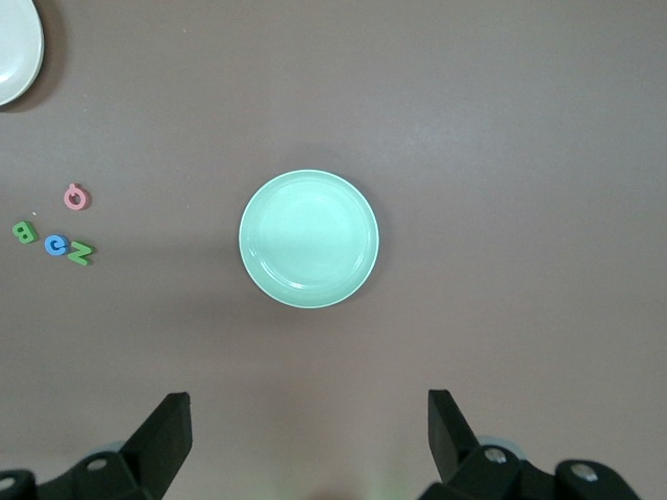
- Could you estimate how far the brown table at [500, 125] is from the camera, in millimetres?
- 559 millimetres
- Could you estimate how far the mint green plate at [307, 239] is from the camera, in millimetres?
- 592 millimetres
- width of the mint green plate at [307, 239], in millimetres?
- 200 millimetres
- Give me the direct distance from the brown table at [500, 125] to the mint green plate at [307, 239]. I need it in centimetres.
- 31.5 centimetres
